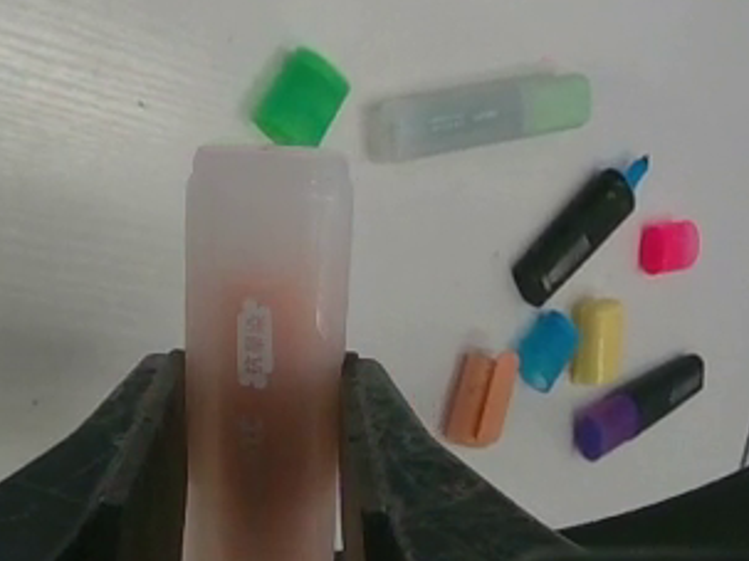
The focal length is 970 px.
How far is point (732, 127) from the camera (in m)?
0.531
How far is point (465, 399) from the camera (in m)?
0.417
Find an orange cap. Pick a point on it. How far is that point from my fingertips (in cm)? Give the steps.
Where the fingertips would meet: at (265, 379), depth ≈ 14.9 cm
Orange cap: at (485, 381), depth ≈ 41.4 cm
Forward = object depth - fingertip depth = 41.4 - 14.9 = 26.5 cm
Right of the fingertips ≈ 8.4 cm
Down from the fingertips ≈ 3.0 cm
Total distance = √(forward² + right² + down²) = √(26.5² + 8.4² + 3.0²) = 28.0 cm
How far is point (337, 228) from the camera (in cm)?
13.6
